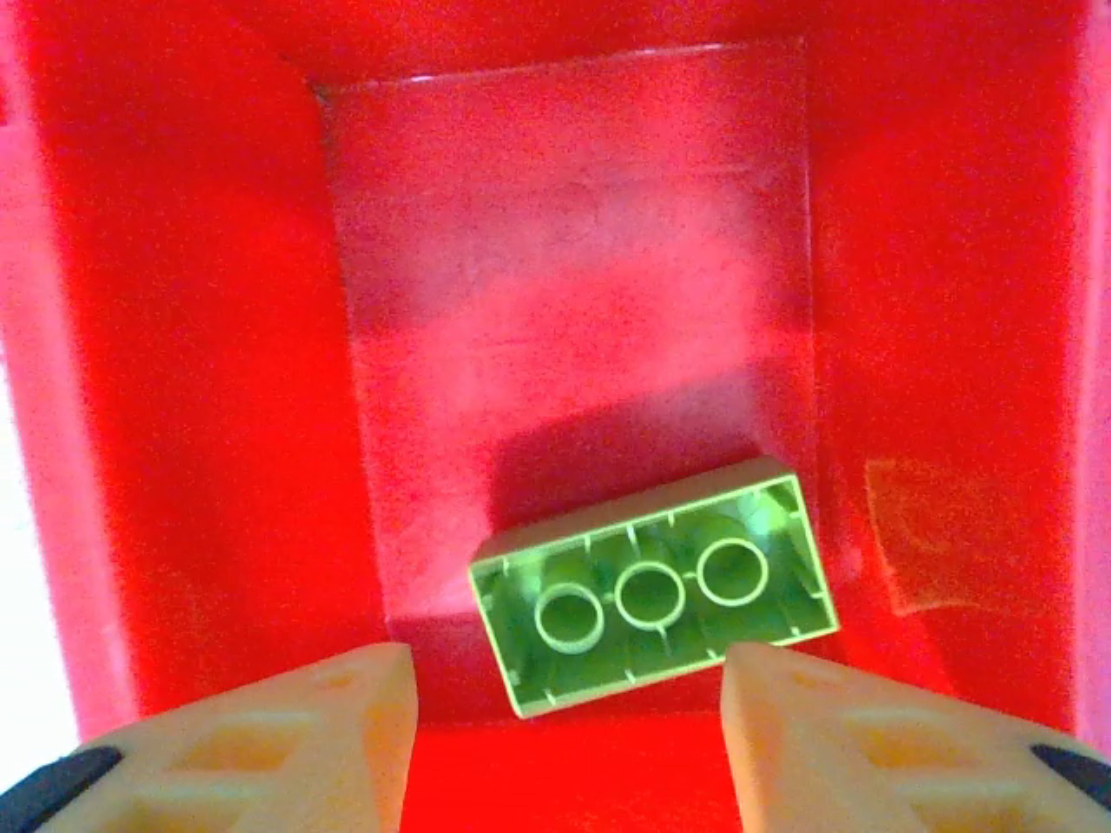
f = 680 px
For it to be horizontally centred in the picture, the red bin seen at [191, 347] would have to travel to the right.
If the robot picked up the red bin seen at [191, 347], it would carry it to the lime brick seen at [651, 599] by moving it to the right in the frame.
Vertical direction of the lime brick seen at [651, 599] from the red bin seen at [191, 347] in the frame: down
